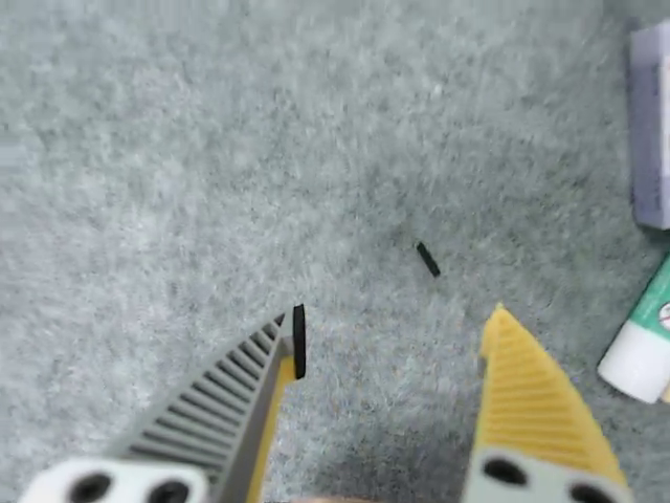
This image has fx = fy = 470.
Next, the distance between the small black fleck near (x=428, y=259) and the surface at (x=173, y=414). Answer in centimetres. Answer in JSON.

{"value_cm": 10.1}

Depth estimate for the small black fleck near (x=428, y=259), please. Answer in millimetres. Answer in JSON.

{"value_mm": 163}

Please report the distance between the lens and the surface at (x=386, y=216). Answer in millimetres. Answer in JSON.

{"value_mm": 160}

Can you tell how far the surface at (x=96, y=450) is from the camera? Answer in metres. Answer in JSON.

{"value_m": 0.178}

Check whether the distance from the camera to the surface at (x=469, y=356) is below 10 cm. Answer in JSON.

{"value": false}

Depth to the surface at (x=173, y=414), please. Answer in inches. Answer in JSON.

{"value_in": 3.5}

